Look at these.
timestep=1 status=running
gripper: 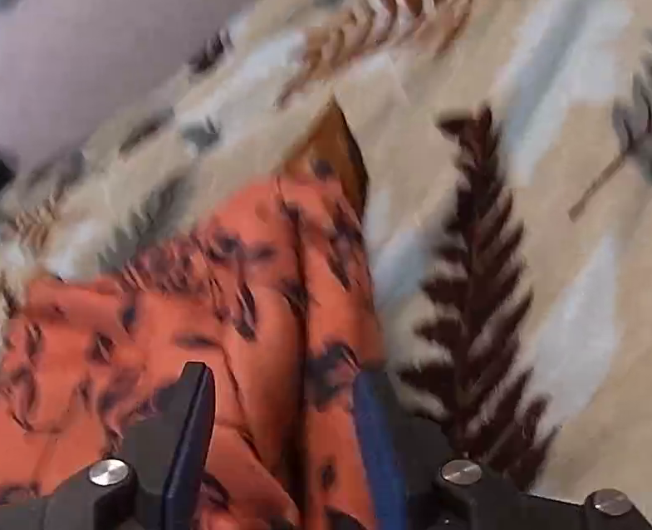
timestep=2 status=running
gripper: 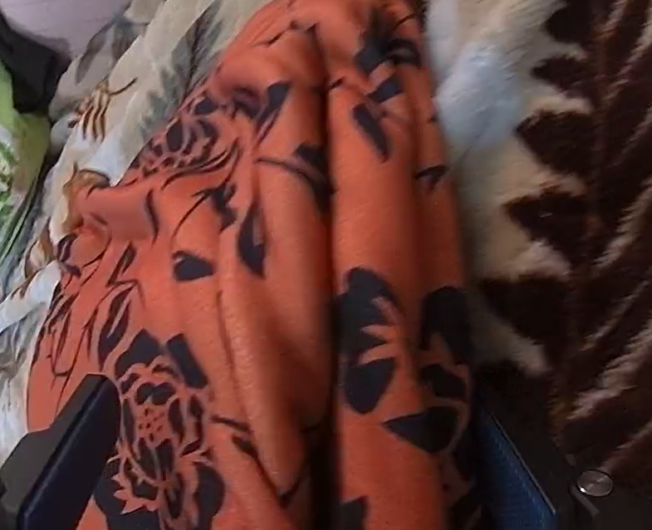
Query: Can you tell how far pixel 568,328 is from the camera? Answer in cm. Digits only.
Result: 10.2
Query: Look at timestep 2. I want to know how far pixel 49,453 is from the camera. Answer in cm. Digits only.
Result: 8.0
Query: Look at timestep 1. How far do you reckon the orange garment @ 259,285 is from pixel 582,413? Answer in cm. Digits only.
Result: 12.7
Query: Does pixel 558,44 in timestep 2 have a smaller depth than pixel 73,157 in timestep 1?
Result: yes
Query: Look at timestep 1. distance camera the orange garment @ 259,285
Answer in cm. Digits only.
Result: 19.0
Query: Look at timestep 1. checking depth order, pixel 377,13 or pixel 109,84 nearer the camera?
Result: pixel 377,13
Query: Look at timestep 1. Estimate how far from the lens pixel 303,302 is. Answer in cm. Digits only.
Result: 18.9
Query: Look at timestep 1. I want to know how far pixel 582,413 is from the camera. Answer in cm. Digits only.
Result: 15.7
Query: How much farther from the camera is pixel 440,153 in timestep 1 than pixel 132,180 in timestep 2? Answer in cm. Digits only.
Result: 7.0
